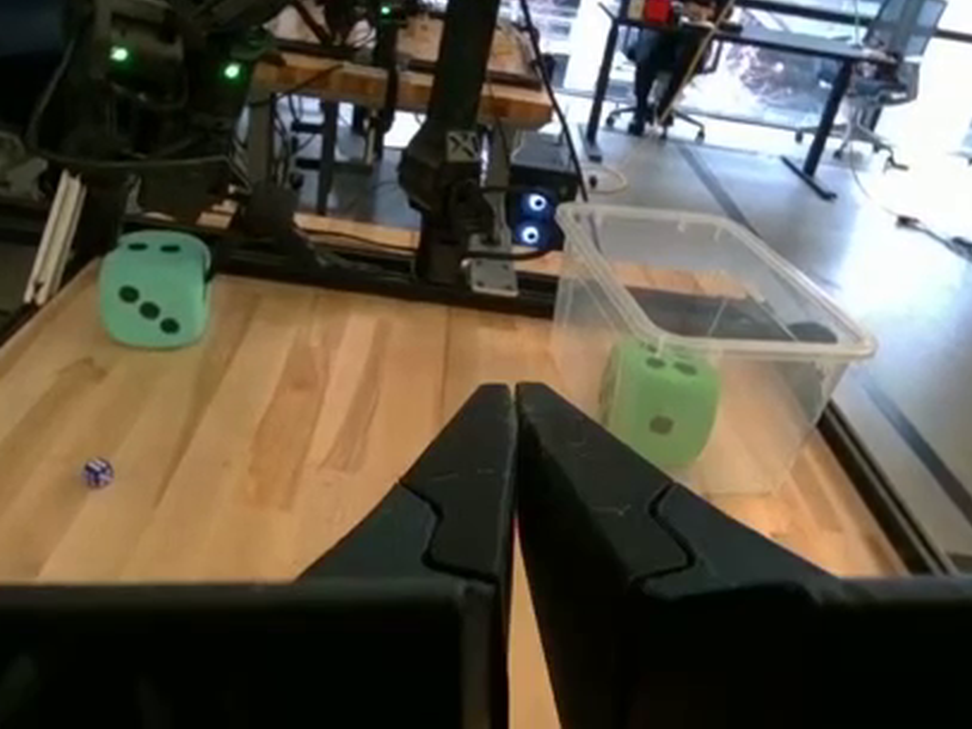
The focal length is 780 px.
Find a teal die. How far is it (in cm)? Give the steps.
Position in the image: (154, 309)
Opposite edges: (150, 348), (155, 231)
Size in the image = √((155 - 150)² + (348 - 231)²) = 117 px
Physical size ≈ 10.3 cm
Depth = focal length × physical size / size in the image = 780 × 10.3 / 117 = 68.7 cm
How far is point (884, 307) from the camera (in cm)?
302.5
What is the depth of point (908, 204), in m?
4.093
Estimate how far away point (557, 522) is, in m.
0.082
